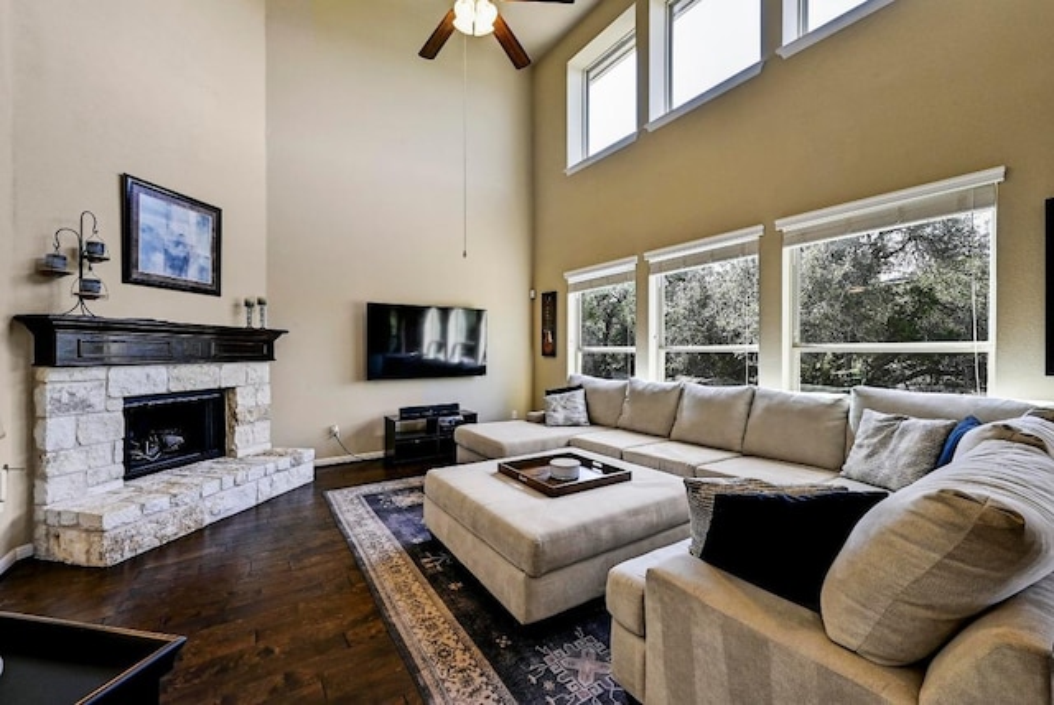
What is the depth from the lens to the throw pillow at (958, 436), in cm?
213.5
